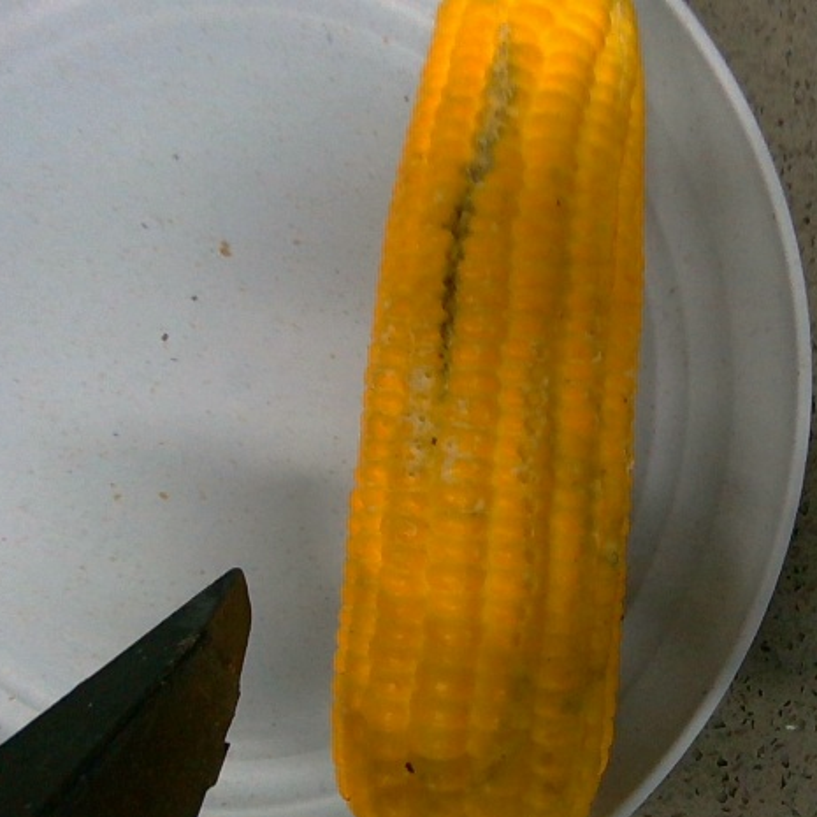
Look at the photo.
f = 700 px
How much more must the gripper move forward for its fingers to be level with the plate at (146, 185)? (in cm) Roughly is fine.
About 8 cm.

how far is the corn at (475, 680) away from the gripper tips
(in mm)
About 16 mm.

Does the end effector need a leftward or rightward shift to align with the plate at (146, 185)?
Left.

